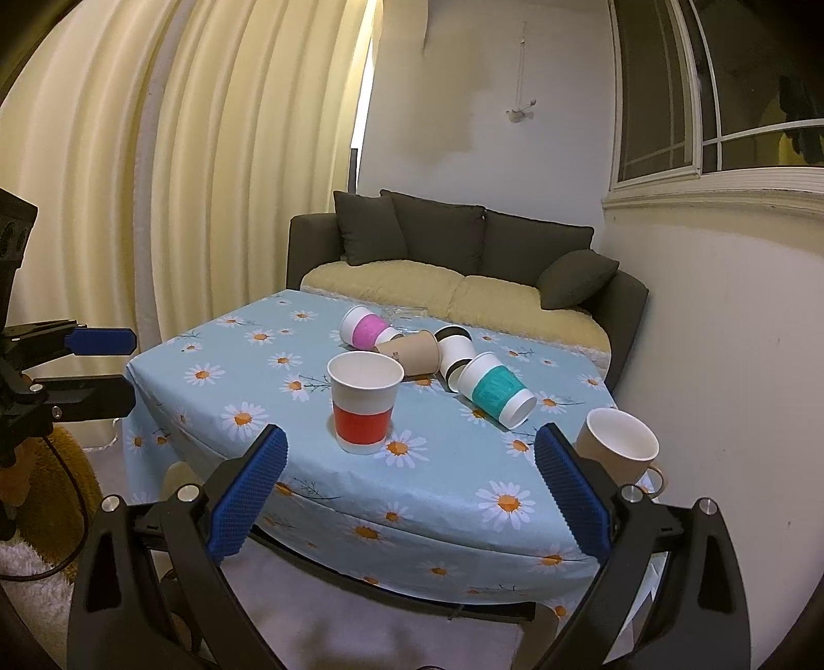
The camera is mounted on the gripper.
quick one: x, y, z of the beige mug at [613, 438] from the camera in centimeters? axes x right, y down, z forward. -> (23.3, 11.0, 29.3)
